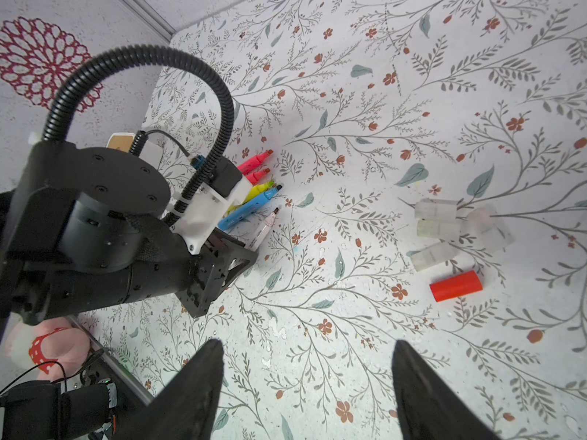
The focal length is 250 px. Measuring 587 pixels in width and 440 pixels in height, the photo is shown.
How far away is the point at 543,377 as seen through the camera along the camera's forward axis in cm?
17.4

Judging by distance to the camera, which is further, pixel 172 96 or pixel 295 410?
pixel 172 96

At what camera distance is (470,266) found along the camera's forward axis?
212 mm

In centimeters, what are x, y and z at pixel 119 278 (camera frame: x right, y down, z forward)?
(-13.0, 4.0, 19.3)

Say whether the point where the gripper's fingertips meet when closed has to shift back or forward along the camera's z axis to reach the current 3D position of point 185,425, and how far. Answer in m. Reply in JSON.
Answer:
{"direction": "back", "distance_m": 0.024}

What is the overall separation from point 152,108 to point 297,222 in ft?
1.780

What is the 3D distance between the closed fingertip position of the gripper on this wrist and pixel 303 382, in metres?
0.215

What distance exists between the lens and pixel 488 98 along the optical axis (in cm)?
23.1

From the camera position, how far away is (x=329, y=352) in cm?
26.5

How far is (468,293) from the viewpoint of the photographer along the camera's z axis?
0.201 m

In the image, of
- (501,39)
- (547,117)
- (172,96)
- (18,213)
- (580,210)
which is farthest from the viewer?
(172,96)

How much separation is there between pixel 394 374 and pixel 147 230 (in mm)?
154

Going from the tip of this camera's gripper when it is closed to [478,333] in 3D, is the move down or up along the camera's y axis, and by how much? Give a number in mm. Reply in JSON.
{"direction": "down", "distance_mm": 41}

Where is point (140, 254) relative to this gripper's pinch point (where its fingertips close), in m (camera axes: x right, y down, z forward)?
(-0.115, -0.025, 0.091)

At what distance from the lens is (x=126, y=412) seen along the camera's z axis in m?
0.410

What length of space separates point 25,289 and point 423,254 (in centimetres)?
29.0

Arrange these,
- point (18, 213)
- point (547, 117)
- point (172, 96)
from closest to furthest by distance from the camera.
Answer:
point (18, 213)
point (547, 117)
point (172, 96)

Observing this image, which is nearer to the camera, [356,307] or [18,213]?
[18,213]

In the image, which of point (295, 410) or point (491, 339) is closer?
point (491, 339)

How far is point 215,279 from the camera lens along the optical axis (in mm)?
251

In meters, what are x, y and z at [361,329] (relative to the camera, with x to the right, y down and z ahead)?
(0.070, 0.106, 0.252)

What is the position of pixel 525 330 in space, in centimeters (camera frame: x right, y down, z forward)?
(18.3, 8.1, 18.5)

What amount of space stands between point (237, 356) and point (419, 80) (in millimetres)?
388

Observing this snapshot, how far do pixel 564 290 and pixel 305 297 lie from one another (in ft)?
0.748

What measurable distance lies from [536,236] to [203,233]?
29.9 centimetres

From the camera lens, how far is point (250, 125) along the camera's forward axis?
0.415 metres

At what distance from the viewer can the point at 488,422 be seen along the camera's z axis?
7.34 inches
